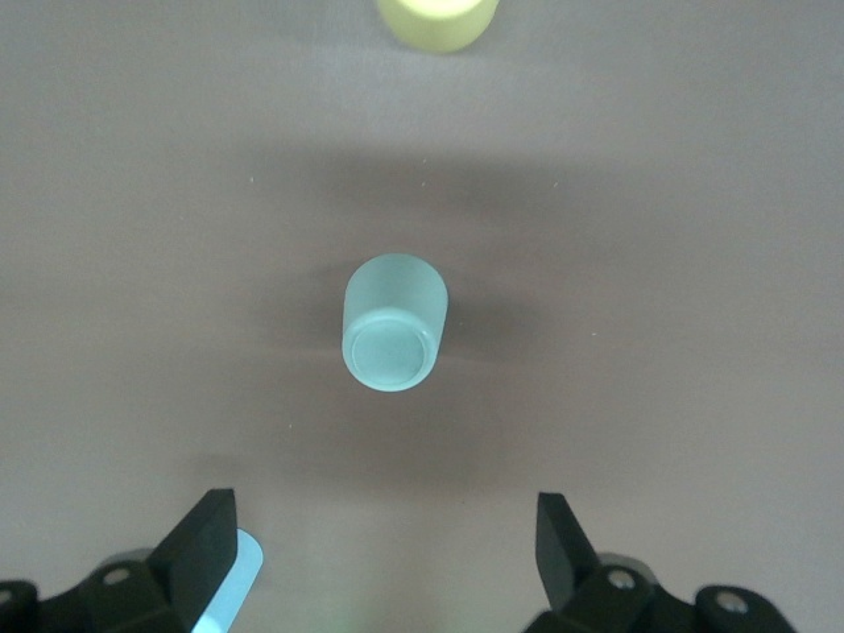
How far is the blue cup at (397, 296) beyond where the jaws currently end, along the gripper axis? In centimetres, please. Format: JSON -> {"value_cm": 15.4}
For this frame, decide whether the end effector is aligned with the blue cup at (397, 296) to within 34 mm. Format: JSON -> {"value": false}
